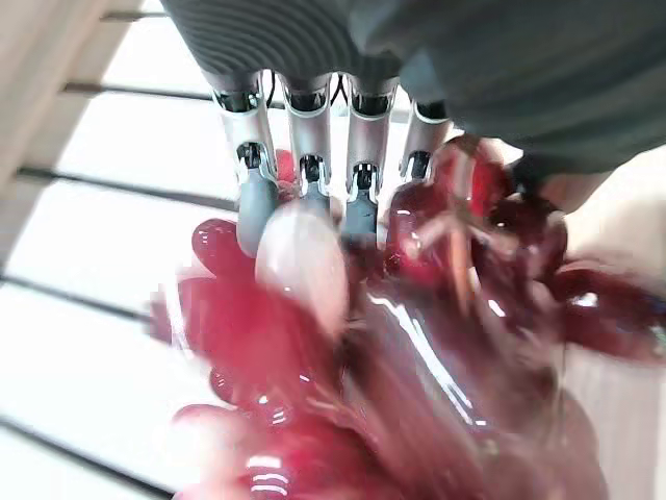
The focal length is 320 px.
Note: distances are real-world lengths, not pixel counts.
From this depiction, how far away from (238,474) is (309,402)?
0.075ft

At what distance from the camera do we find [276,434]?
67 mm

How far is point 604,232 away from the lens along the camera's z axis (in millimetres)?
133

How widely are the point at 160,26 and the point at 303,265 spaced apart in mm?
292

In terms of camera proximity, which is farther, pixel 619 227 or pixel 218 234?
pixel 619 227

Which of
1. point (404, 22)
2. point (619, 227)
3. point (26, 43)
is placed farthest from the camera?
point (26, 43)

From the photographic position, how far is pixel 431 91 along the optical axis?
0.213 ft

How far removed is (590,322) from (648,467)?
0.223 feet

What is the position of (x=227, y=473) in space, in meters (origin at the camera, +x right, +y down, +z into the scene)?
(-0.024, 0.043, 0.069)

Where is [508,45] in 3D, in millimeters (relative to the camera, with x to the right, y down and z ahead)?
(26, -35, 50)

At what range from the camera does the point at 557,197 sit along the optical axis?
0.07 metres

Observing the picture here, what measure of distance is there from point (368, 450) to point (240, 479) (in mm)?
28

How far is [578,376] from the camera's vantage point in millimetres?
87

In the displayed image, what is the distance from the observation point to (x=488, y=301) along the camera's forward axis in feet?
0.19

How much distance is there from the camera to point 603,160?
0.227 ft

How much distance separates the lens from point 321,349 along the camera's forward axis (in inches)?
2.40

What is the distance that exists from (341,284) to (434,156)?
32 mm

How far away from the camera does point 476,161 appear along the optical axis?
64 millimetres

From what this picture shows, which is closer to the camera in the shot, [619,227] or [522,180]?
[522,180]

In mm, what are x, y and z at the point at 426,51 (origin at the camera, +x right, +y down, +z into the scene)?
(14, -37, 55)

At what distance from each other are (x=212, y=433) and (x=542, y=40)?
93 millimetres

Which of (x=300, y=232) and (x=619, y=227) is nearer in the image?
(x=300, y=232)

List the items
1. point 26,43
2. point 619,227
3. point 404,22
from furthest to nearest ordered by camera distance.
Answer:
point 26,43
point 619,227
point 404,22
